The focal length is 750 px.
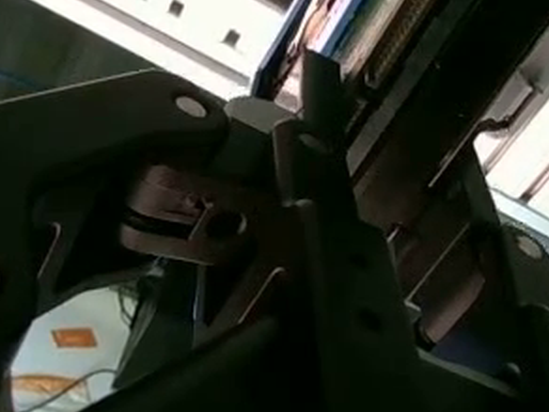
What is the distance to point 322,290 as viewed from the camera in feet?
0.28

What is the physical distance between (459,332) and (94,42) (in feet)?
4.37

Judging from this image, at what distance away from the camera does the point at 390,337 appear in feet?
0.28

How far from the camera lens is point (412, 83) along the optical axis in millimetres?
135

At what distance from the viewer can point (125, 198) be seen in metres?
0.11

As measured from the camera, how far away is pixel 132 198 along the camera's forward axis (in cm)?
10.7

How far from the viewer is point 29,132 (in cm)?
9.3

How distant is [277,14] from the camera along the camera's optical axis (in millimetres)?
471

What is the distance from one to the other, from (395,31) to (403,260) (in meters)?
0.04

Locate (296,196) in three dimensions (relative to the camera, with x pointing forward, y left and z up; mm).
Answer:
(102, -3, 1)

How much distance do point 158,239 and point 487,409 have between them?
0.05 m

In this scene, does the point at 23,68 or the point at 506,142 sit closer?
the point at 506,142

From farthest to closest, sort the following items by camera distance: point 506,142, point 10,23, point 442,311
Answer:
point 10,23
point 506,142
point 442,311

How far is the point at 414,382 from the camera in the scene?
79 millimetres

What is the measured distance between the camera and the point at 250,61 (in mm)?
492

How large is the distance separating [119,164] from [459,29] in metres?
0.07

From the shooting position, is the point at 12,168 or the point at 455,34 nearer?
the point at 12,168

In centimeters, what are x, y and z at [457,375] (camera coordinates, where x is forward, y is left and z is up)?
(9.1, -2.3, -2.1)

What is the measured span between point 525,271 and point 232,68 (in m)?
0.40

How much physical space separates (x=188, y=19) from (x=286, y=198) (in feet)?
1.30

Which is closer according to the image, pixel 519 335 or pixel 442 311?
pixel 519 335

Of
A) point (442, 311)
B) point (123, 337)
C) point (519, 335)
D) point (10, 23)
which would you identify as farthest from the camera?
point (123, 337)

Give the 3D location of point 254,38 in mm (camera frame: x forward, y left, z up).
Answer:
(482, 12, 109)
